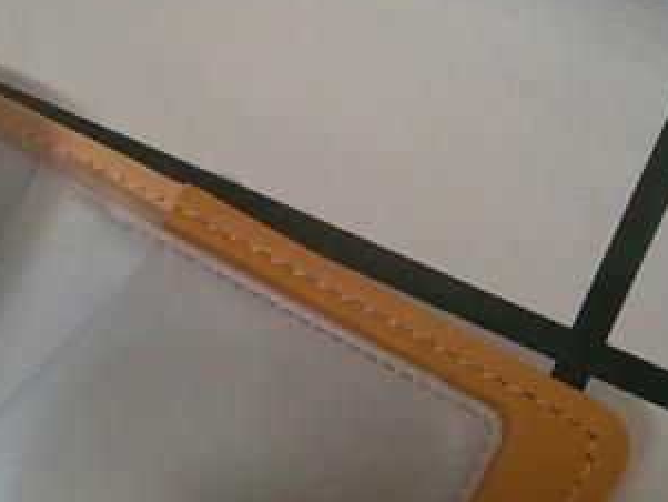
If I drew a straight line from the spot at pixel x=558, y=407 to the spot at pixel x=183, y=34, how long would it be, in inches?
It comes to 2.6 inches.
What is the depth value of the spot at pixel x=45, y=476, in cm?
The depth is 10.4 centimeters.
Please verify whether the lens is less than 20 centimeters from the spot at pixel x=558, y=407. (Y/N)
Y
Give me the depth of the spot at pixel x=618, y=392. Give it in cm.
Somewhere near 9.8 centimeters.
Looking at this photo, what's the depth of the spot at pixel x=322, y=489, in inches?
It's about 3.9 inches away.
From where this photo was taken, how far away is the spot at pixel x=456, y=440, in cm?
The depth is 9.8 centimeters.
